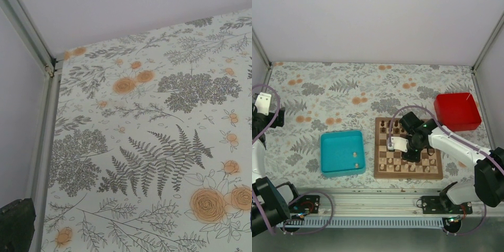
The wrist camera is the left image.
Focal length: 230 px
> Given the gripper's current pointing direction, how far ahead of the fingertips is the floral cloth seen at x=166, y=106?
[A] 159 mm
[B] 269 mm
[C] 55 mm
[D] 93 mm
B
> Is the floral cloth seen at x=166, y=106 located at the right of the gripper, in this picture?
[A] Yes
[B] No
A
